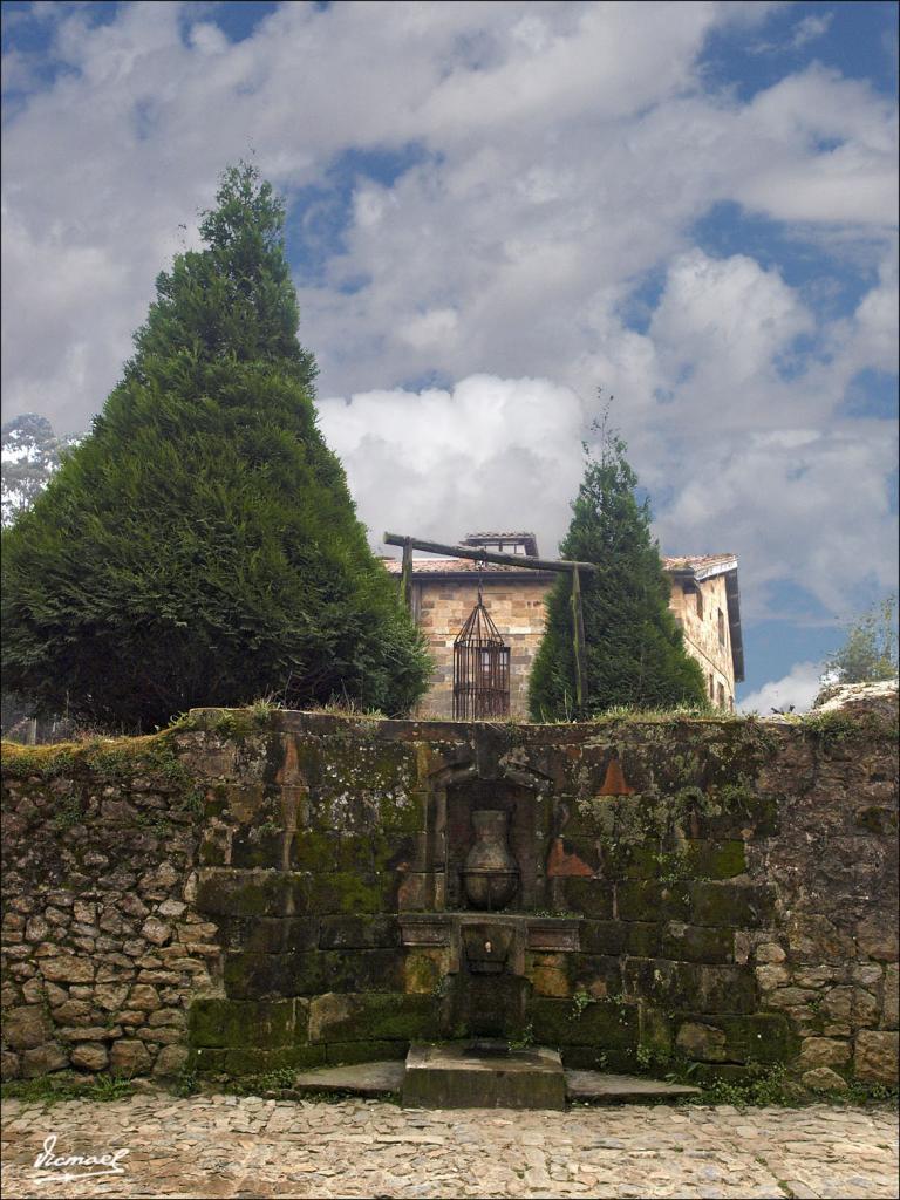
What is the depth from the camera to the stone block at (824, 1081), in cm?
799.2
